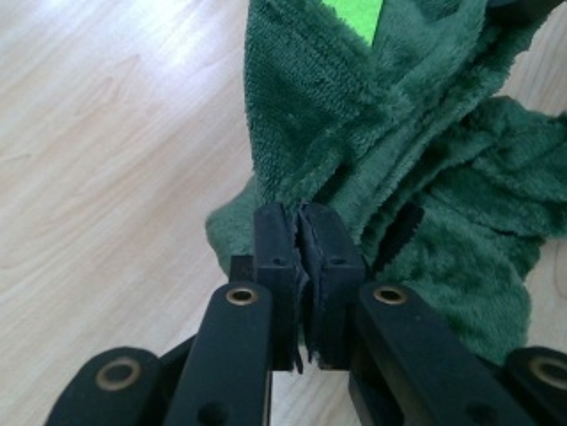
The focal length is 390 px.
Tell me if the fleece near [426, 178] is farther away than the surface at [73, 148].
no
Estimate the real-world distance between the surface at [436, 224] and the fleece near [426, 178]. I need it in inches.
around 0.8 inches
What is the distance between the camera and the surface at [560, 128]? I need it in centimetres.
around 17.0 centimetres
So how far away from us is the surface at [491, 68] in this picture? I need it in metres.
around 0.135 metres
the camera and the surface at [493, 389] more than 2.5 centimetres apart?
yes
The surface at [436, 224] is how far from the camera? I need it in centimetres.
around 16.2 centimetres
